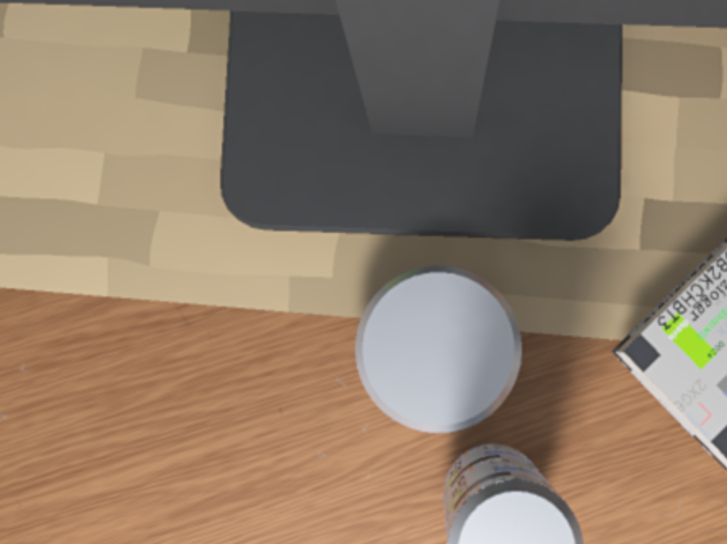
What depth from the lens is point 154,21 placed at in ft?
1.643

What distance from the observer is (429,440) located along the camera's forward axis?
469 mm

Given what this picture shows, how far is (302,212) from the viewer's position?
0.474 metres

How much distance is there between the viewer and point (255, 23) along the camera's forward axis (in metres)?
0.486

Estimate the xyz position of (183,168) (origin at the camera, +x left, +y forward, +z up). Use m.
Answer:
(0.100, 0.492, 0.058)

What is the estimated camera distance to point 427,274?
44.1cm

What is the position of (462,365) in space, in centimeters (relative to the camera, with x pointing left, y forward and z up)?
(-5.0, 43.6, -4.7)

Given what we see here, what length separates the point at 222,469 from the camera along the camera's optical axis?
476 mm

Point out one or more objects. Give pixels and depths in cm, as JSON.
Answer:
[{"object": "can", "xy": [437, 349], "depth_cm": 43.7}]

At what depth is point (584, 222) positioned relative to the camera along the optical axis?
0.462m

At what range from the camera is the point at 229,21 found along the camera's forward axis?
49.7 cm
